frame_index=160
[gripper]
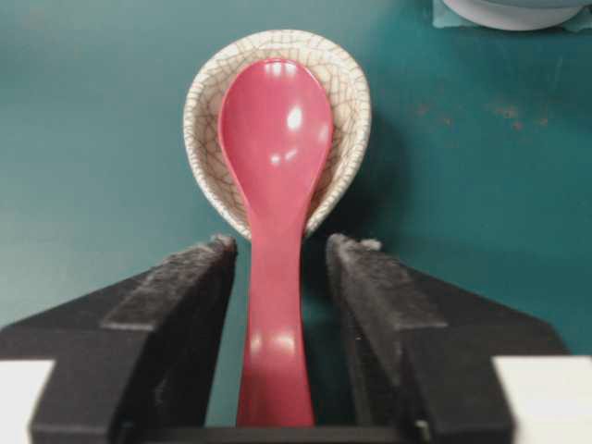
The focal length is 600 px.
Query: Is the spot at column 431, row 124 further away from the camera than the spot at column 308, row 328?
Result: yes
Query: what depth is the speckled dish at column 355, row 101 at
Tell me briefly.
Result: 19.3 cm.
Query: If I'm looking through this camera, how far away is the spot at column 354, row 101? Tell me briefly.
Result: Looks like 19.4 cm.
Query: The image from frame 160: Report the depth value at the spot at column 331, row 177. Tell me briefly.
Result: Around 19.3 cm.
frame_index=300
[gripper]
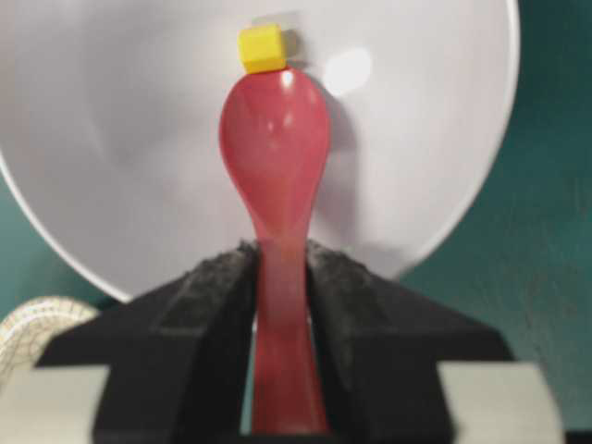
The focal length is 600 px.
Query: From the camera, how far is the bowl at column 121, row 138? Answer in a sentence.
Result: That's 20.9 cm.
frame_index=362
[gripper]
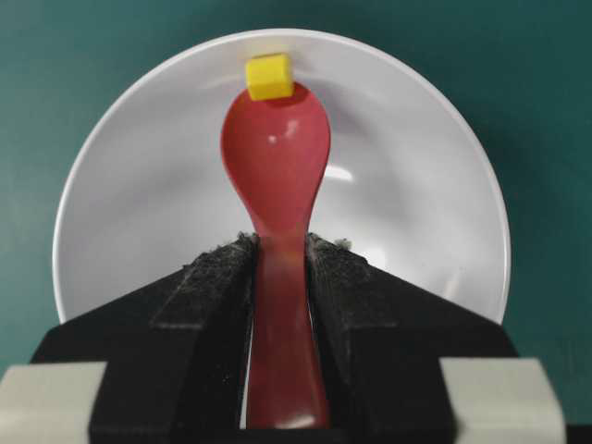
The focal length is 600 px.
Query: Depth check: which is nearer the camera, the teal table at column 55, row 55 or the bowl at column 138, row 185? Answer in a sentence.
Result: That would be the bowl.
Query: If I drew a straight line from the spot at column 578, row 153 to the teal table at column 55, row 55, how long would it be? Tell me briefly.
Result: Looks like 24.4 cm.
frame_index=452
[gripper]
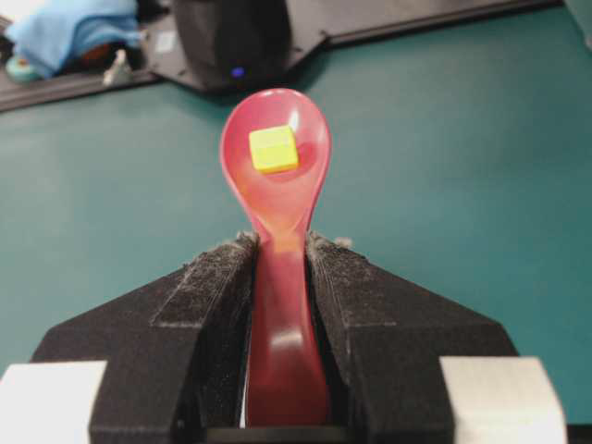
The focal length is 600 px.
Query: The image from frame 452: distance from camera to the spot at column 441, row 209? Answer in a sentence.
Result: The depth is 49.8 cm.
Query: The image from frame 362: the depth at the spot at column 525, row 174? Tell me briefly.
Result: Roughly 25.7 cm.
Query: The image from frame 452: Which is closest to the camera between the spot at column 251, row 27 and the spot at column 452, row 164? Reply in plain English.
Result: The spot at column 452, row 164, by the look of it.
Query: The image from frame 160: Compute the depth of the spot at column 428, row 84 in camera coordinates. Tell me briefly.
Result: Somewhere near 23.6 cm.
